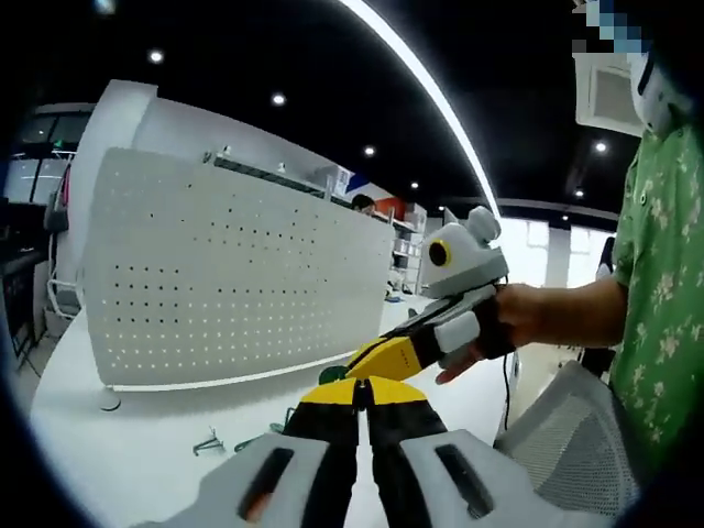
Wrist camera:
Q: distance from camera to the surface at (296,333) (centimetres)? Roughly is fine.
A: about 46 centimetres
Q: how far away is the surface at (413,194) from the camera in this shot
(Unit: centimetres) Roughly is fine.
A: about 500 centimetres
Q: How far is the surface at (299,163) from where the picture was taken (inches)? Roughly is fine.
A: about 121 inches
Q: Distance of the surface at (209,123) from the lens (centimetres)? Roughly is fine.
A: about 195 centimetres
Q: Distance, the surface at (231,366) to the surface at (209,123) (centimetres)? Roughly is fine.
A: about 295 centimetres
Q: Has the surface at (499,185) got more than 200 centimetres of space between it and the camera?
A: yes
